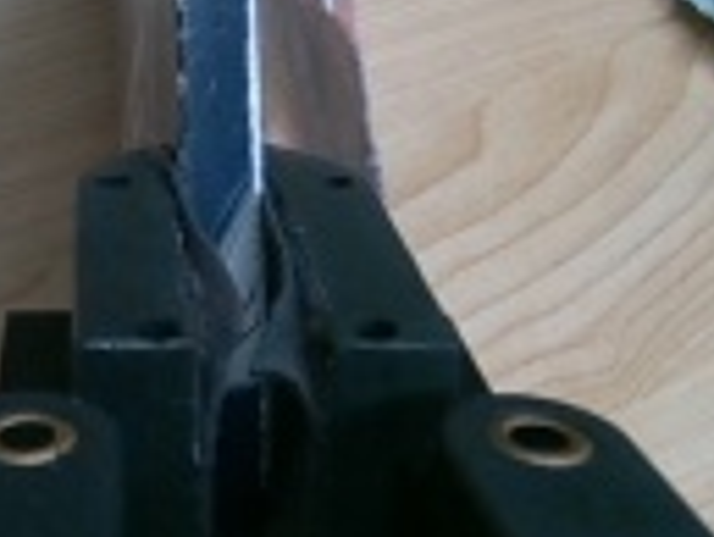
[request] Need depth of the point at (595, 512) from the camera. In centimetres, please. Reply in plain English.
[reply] The point at (595, 512) sits 7.2 cm from the camera.
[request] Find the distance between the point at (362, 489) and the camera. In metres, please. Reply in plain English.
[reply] The point at (362, 489) has a depth from the camera of 0.083 m.
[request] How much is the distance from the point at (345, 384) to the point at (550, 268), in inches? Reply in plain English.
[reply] Taking depth into account, the point at (345, 384) and the point at (550, 268) are 9.7 in apart.
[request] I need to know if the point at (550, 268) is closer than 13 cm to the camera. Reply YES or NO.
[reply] NO
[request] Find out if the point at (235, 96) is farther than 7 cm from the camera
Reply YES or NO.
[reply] YES
